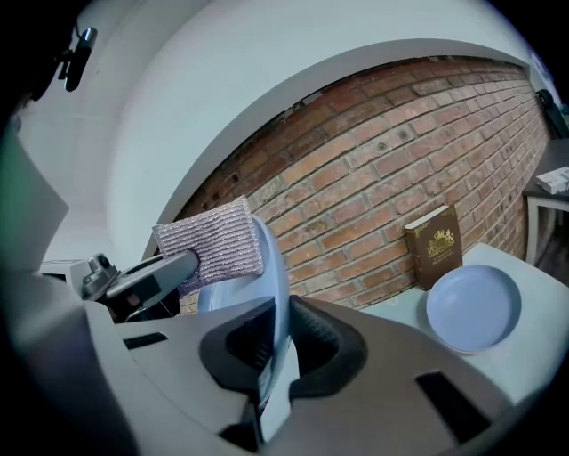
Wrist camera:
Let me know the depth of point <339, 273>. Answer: 39.2 cm
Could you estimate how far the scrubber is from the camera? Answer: 13.1 cm
